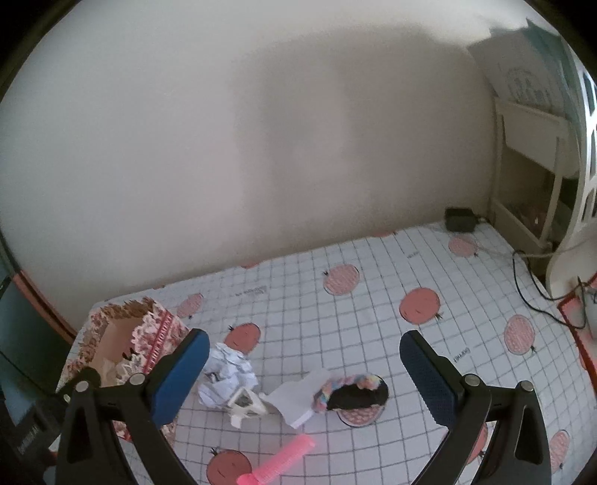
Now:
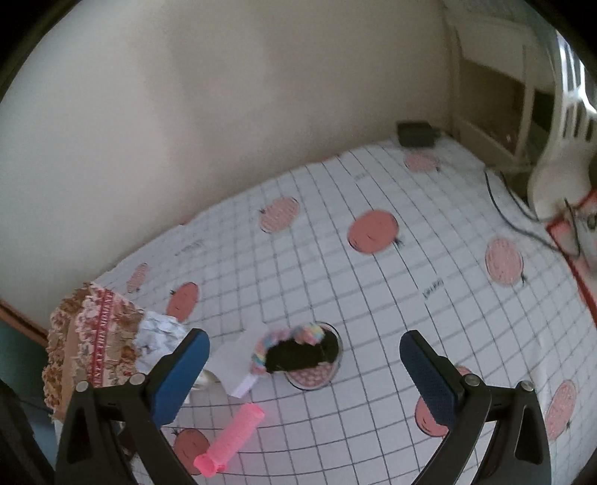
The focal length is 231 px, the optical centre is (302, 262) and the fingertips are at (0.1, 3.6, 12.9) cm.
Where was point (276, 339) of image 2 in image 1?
[342, 383]
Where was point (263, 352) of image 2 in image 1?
[329, 393]
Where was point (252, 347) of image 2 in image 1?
[318, 388]
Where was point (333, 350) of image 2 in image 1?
[383, 396]
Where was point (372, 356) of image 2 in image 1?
[410, 403]
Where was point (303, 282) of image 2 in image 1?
[360, 341]
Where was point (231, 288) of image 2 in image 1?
[294, 337]
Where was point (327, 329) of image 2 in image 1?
[381, 380]
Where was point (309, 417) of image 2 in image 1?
[353, 449]
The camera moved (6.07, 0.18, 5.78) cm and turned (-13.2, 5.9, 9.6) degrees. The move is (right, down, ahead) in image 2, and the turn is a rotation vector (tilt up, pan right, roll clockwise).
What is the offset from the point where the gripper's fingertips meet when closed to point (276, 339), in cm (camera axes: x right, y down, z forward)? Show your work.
Same point in image 1: (342, 383)
Lens distortion: too large to triangulate
Estimated depth ≈ 20.0 cm
Right of the camera ≈ -2.4 cm
Down from the camera ≈ 7.0 cm
From the fingertips = (right, down, depth) - fingertips = (-2.4, 7.0, 20.0) - (0.1, 3.6, 12.9) = (-2.5, 3.4, 7.1) cm
Would closing now pinch that exact spot? no
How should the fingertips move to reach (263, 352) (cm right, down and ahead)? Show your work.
Same point in image 1: (329, 393)
Lens distortion: too large to triangulate
Estimated depth ≈ 19.8 cm
Right of the camera ≈ -3.6 cm
Down from the camera ≈ 8.3 cm
From the fingertips = (right, down, depth) - fingertips = (-3.6, 8.3, 19.8) - (0.1, 3.6, 12.9) = (-3.7, 4.7, 6.9) cm
Would closing now pinch that exact spot? no
